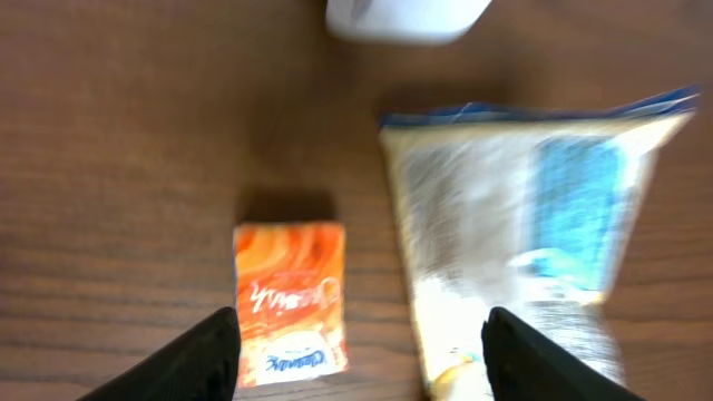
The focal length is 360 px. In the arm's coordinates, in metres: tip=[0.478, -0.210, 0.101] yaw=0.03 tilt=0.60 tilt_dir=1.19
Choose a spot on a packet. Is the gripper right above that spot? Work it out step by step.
Packet: pixel (287, 254)
Going straight down, the gripper lands at: (315, 288)
Error right in the image ≈ -0.013 m
Error up in the image ≈ 0.015 m
Image right, in the arm's axes = (cos(yaw), sin(yaw)) = (cos(0.03), sin(0.03)) = (1.000, 0.030)
Image up, in the arm's axes = (-sin(yaw), cos(yaw)) = (-0.030, 1.000)
Move = error right * image right + error up * image up = -0.013 * (1.000, 0.030) + 0.015 * (-0.030, 1.000) = (-0.013, 0.015) m
New position = tip + move = (0.478, -0.210) + (-0.013, 0.015) = (0.465, -0.195) m
Distance to move = sqrt((-0.013)^2 + 0.015^2) = 0.01985 m
Lined up (within 0.02 m)? 0.01985 < 0.02, so yes
